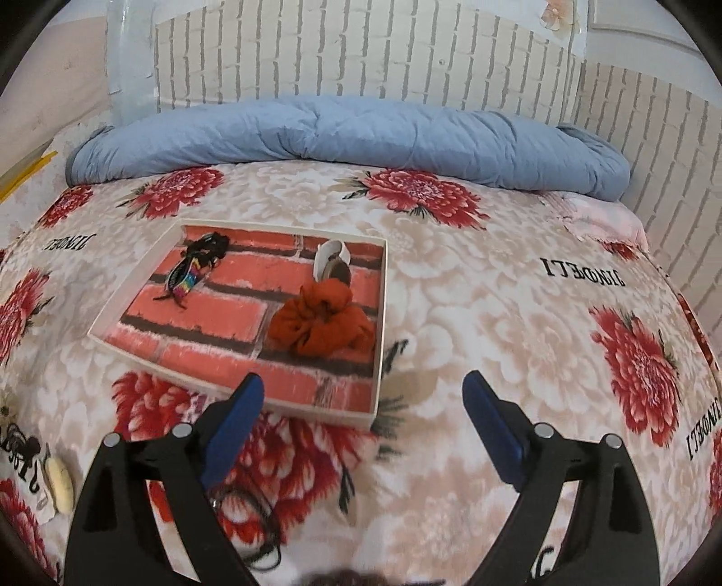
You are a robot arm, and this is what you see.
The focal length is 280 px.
For this image, determine the depth of pixel <282, 318>. Tell me briefly. -> Close to 25.9cm.
depth from camera for pixel <228, 325>
Tell me briefly. -> 27.9cm or so.
Does pixel <372, 185> lie farther from the camera than pixel <373, 517>? -> yes
Depth of pixel <217, 494> from the viewer? Tell me briefly. -> I'd estimate 16.0cm.
Which is the closer of the two, pixel <248, 445> or pixel <237, 199>? Tell me briefly. -> Looks like pixel <248, 445>.
Now find how far pixel <282, 318> is from pixel <373, 517>. Tell me briefly. -> About 19.8cm apart.
